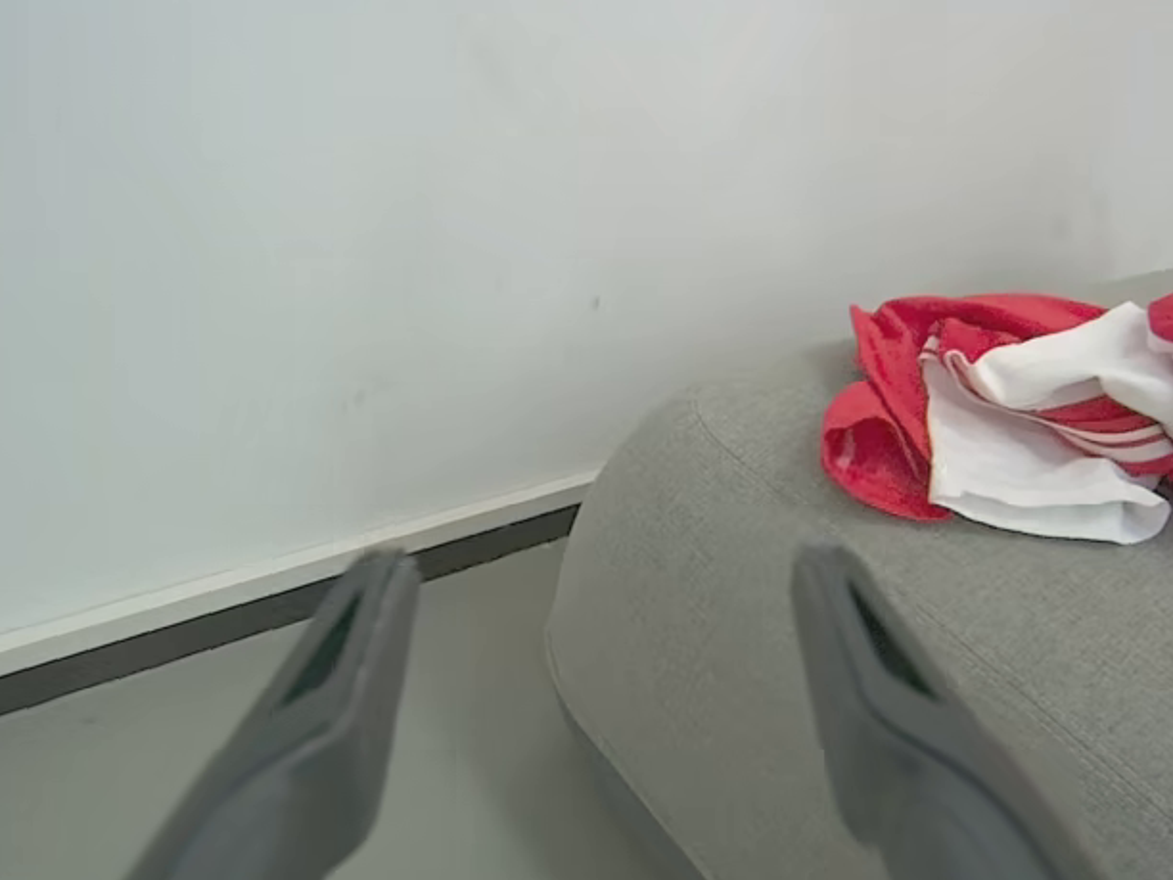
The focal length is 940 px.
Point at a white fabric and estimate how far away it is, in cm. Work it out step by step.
Pixel: (1026, 474)
Edge pixels: (1082, 324), (1099, 540)
Size in the image = sqrt((1099 - 1082)^2 + (540 - 324)^2) = 217 px
Actual size ≈ 11.2 cm
Distance from the camera = focal length * actual size / size in the image = 940 * 11.2 / 217 = 48.5 cm
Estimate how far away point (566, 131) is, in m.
0.658
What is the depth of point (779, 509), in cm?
48.2
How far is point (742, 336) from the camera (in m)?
0.934
